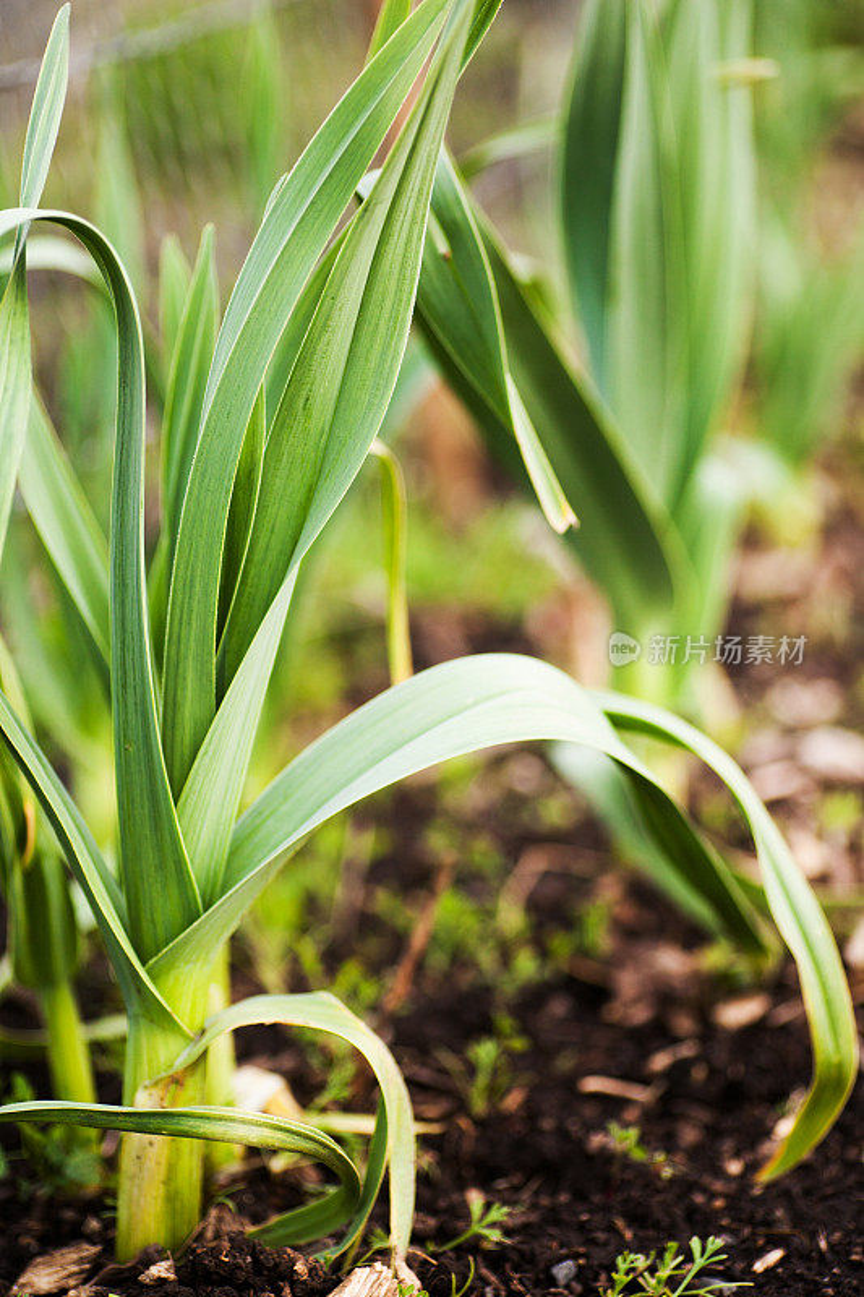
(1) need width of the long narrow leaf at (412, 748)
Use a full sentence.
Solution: A gripper closing on the long narrow leaf at (412, 748) needs an opening of about 0.02 meters.
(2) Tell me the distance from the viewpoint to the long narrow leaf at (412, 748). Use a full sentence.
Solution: The long narrow leaf at (412, 748) lies at roughly 0.38 meters from the camera.
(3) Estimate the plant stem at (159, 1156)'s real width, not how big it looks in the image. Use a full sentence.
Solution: Side to side, the width of the plant stem at (159, 1156) is about 0.02 meters.
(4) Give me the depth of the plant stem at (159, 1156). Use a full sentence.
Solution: The plant stem at (159, 1156) is at a depth of 0.40 meters.
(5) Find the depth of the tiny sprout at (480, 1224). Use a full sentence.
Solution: The tiny sprout at (480, 1224) appears at a camera distance of 0.43 meters.
